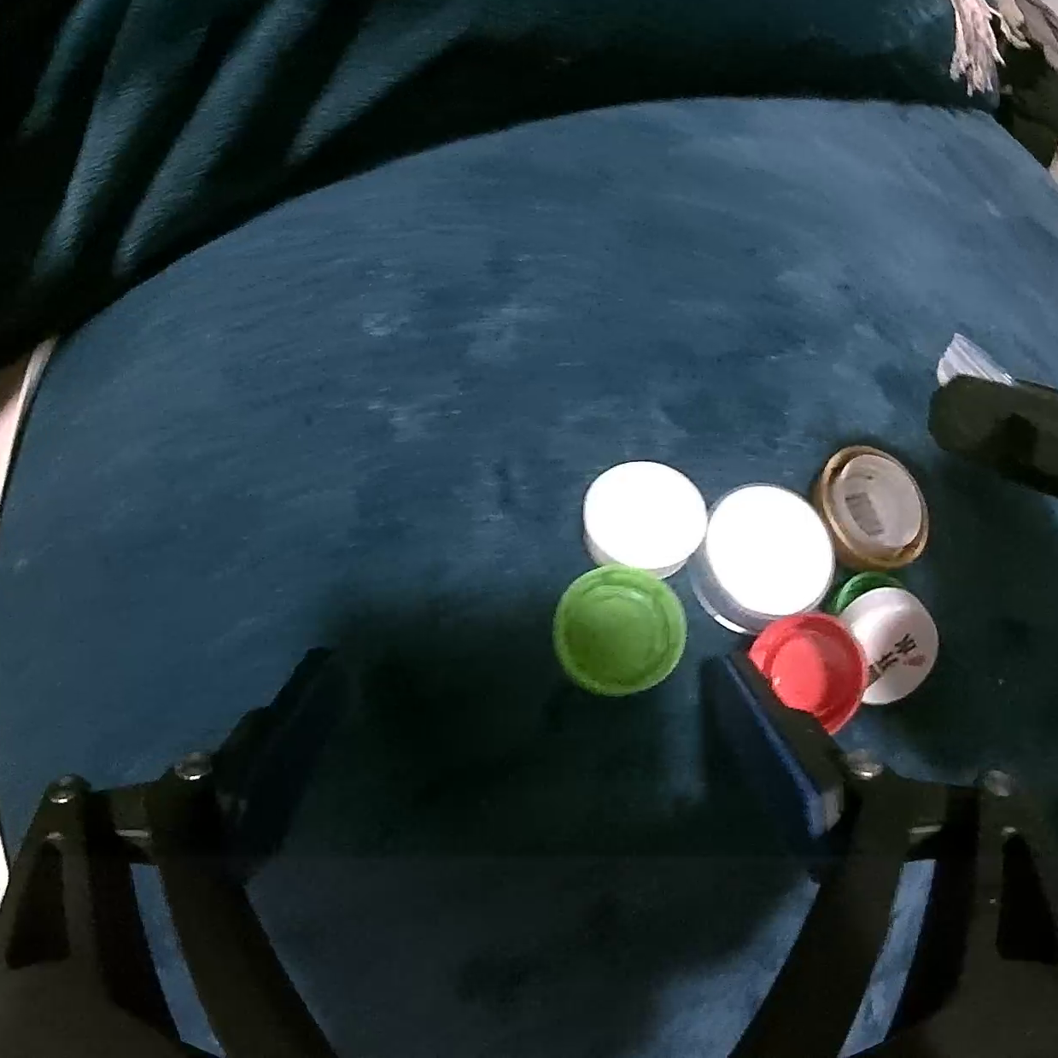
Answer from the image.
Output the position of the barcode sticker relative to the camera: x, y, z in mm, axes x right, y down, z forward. (93, -2, 124)
